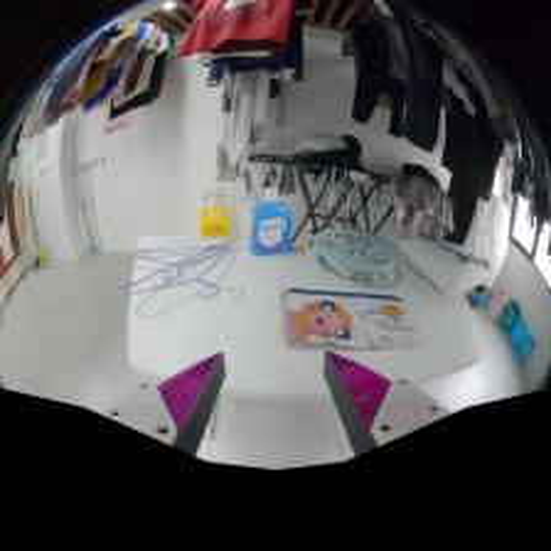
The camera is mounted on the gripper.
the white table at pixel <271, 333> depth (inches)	17.7
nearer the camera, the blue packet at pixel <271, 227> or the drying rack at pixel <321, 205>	blue packet
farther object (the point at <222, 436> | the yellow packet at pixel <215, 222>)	yellow packet at pixel <215, 222>
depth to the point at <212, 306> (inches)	19.8
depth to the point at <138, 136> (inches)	53.0
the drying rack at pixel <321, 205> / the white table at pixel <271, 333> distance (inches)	60.3
